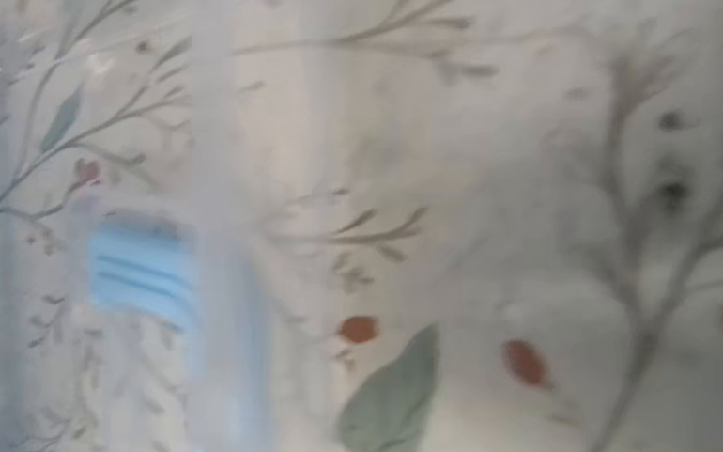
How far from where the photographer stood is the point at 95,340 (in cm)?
17.8

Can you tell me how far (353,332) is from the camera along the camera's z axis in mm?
140

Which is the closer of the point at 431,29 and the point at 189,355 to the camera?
the point at 431,29

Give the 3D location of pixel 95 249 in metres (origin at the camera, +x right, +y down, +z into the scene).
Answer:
(-0.078, 0.006, 0.177)

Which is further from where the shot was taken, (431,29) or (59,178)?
(59,178)

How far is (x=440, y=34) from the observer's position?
0.13 m

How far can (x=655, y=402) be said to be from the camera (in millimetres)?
118

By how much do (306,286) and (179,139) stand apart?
50mm

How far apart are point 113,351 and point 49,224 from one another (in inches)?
1.86

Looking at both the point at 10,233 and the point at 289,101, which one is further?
the point at 10,233

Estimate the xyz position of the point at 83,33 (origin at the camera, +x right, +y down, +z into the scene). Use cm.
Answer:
(-8.1, -5.5, 17.7)

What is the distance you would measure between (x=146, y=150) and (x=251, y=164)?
0.04m

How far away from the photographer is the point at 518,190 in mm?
126

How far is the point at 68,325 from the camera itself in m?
0.18

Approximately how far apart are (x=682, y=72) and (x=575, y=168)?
0.02 metres

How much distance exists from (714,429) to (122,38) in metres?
0.15

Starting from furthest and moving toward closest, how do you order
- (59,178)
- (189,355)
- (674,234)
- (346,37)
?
(59,178), (189,355), (346,37), (674,234)

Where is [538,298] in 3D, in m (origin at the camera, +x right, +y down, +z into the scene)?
(0.027, 0.012, 0.125)

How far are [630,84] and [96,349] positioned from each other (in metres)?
0.14

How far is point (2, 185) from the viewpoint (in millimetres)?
199

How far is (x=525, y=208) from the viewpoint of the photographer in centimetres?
12.5

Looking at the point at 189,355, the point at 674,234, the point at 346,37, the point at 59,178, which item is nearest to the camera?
the point at 674,234

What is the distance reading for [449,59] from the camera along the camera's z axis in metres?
0.13
